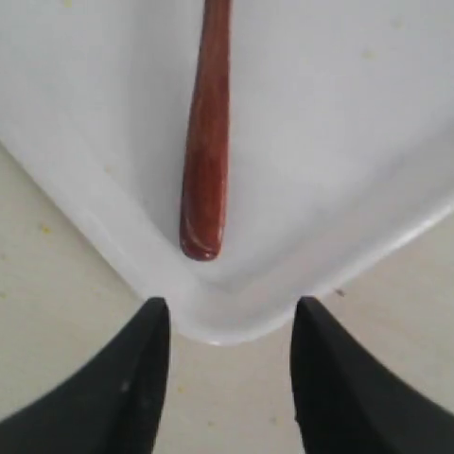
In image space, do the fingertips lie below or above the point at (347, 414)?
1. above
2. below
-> 1
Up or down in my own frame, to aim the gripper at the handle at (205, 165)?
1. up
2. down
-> 1
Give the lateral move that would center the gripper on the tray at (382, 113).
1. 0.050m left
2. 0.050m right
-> 2
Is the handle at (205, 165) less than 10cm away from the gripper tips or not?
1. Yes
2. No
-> 1
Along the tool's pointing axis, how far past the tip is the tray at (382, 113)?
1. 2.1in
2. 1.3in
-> 1
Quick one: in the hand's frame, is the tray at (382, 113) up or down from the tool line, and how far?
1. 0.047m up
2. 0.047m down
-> 1
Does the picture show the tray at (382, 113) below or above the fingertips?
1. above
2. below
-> 1
